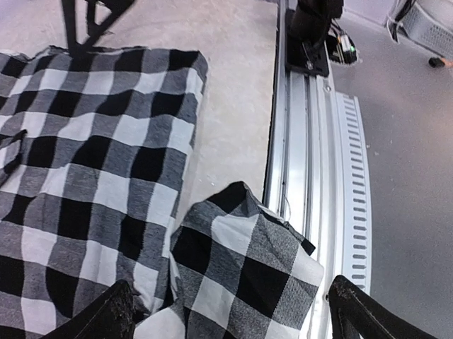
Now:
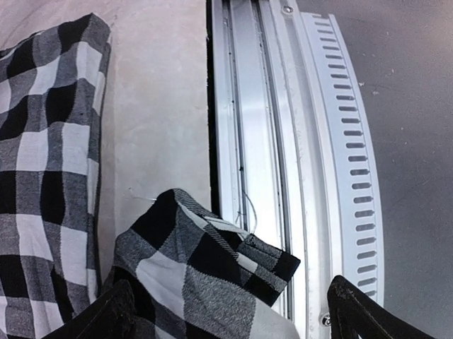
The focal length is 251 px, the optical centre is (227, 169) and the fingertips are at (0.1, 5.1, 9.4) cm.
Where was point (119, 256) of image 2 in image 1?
[193, 216]
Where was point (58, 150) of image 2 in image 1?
[163, 133]
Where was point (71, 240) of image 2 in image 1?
[163, 193]
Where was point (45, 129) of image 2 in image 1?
[147, 118]
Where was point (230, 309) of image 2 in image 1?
[285, 240]
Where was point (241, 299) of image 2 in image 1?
[291, 237]
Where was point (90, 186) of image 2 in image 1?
[187, 162]
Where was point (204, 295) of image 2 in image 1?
[269, 231]
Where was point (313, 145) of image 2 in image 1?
[332, 179]
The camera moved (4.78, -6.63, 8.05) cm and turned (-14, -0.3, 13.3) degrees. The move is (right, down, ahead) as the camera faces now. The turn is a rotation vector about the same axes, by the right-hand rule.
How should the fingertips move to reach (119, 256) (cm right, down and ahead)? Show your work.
Match in image 1: (193, 216)
Lens distortion: too large to triangulate
Depth ≈ 15.3 cm
Right of the camera ≈ -7.4 cm
Down from the camera ≈ 5.9 cm
Offset = (right, down, depth) - fingertips = (-7.4, 5.9, 15.3) - (0.1, 5.1, 9.4) = (-7.5, 0.8, 5.9) cm
Would the fingertips close on that exact spot? no
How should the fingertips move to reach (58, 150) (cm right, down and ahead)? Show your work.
Match in image 1: (163, 133)
Lens distortion: too large to triangulate
Depth ≈ 15.5 cm
Right of the camera ≈ -12.5 cm
Down from the camera ≈ -1.5 cm
Offset = (right, down, depth) - fingertips = (-12.5, -1.5, 15.5) - (0.1, 5.1, 9.4) = (-12.6, -6.6, 6.1) cm
Would the fingertips close on that exact spot? no
